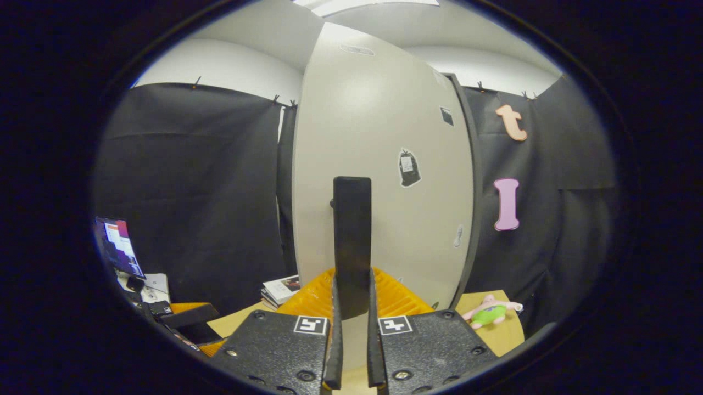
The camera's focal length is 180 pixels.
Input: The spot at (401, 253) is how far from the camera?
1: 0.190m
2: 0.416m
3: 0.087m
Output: 1
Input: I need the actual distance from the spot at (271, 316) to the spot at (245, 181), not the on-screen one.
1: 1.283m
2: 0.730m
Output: 2
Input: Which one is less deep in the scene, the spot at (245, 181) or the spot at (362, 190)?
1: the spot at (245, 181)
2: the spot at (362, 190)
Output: 2
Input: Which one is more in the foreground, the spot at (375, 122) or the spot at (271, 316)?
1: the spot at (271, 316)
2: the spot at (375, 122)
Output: 1
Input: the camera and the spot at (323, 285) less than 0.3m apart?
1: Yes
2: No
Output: 1
